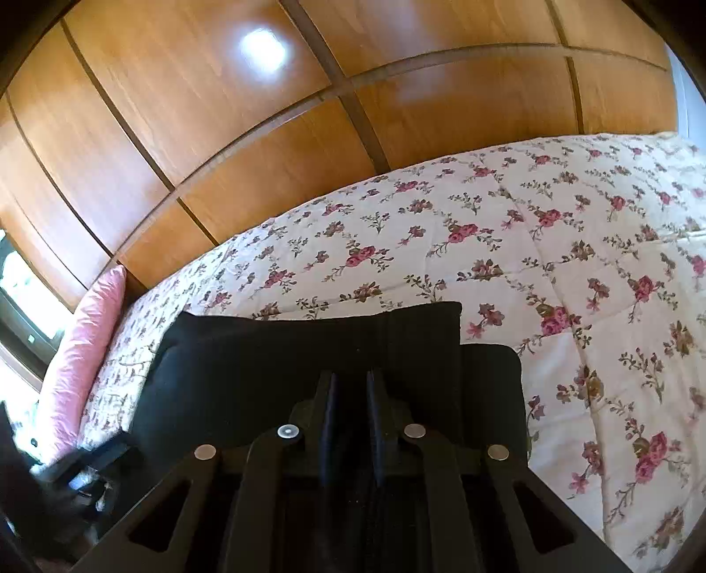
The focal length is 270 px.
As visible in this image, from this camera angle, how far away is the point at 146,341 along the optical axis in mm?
399

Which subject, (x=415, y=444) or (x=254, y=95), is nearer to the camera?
(x=415, y=444)

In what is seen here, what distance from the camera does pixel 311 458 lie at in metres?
0.061

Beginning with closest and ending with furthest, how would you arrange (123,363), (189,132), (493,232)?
(493,232), (189,132), (123,363)

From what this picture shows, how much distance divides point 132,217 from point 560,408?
2.602 ft

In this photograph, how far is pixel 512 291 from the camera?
6.60 inches

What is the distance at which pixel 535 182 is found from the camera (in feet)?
0.738

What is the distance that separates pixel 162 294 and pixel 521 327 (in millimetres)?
649

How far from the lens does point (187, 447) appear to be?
136mm

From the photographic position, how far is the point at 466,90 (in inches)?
10.79

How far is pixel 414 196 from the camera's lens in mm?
290

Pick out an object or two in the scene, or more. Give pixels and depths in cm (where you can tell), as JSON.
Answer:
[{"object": "pink pillow", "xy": [84, 352]}, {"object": "wooden panelled wardrobe", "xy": [264, 141], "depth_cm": 37.1}]

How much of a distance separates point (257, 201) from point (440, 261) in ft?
1.256

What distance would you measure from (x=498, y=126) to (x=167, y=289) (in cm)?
70.7

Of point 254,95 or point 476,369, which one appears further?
point 254,95

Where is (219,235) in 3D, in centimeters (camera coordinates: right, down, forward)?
(-28.4, -15.0, 52.1)

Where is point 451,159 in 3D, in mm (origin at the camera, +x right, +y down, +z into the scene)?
(139, -202, 320)

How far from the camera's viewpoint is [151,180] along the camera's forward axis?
0.411 meters
